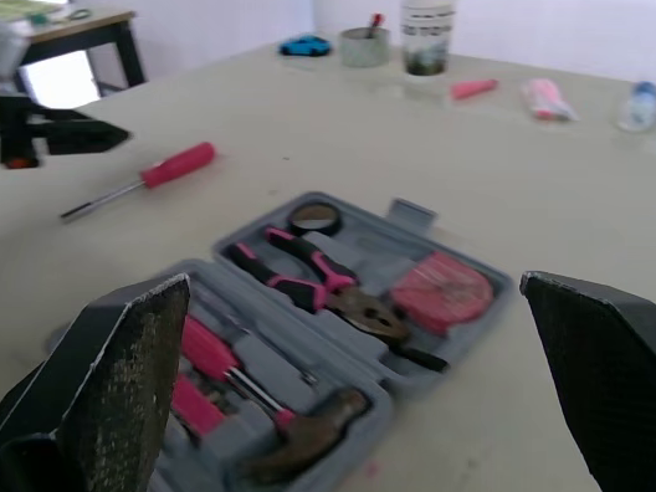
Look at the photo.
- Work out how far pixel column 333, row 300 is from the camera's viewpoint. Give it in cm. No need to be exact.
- ~32 cm
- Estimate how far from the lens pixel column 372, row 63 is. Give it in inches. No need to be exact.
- ~31 in
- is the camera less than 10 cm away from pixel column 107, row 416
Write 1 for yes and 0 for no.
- 1
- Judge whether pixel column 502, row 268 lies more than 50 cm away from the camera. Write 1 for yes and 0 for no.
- 0
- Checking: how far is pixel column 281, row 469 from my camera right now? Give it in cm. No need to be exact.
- ~23 cm
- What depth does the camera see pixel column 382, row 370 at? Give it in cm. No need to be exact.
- ~28 cm
